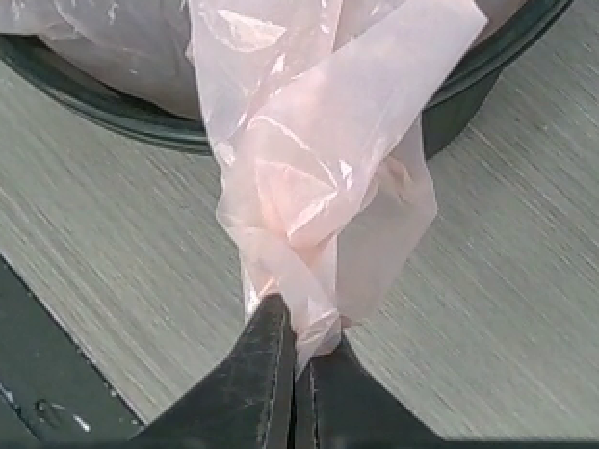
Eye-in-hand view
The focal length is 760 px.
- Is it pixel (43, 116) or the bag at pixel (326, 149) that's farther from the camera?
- pixel (43, 116)
